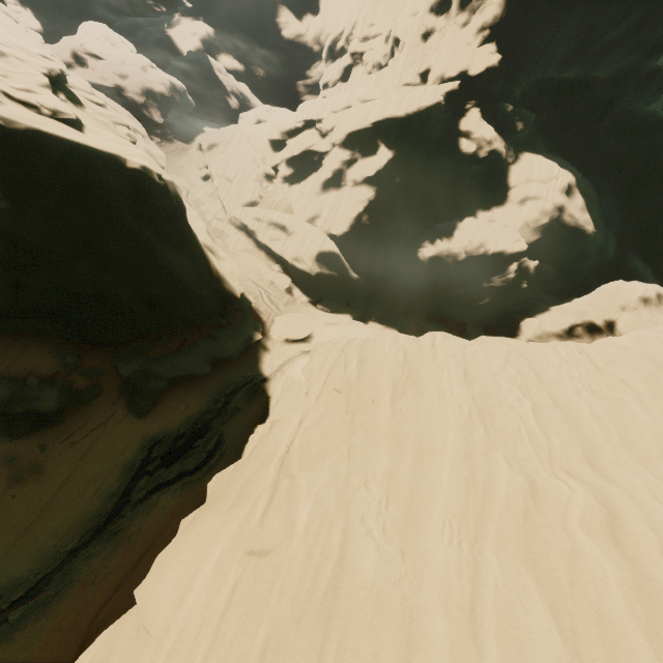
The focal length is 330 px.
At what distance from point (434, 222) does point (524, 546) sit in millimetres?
30073

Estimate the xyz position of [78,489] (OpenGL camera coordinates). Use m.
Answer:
(-11.35, -7.08, -14.85)

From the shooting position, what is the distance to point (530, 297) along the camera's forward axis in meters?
33.6

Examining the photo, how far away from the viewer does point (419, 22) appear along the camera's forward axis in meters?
35.6

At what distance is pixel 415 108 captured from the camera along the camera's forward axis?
92.7ft

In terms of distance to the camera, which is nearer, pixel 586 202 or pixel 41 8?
pixel 586 202

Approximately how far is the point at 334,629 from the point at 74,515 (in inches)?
531

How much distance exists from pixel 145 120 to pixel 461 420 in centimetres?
5296

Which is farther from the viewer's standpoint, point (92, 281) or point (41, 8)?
point (41, 8)

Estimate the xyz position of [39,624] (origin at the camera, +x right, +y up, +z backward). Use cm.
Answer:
(-1051, -1055, -1195)

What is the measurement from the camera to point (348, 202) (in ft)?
102

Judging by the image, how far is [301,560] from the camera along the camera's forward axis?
7918 millimetres

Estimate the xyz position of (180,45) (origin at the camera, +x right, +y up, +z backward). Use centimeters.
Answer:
(-3521, 6691, -7744)

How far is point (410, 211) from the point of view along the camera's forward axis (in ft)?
103

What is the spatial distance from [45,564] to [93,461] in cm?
397

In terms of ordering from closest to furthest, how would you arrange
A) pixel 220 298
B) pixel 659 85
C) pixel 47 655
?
pixel 47 655 → pixel 220 298 → pixel 659 85

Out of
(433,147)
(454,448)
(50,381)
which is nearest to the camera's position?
(454,448)

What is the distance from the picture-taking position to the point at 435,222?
33.1m

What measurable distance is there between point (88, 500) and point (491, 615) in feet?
53.5

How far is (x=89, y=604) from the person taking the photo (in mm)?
12430

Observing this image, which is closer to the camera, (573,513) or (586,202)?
(573,513)

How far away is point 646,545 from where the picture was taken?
296 inches

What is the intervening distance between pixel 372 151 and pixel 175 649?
109 ft
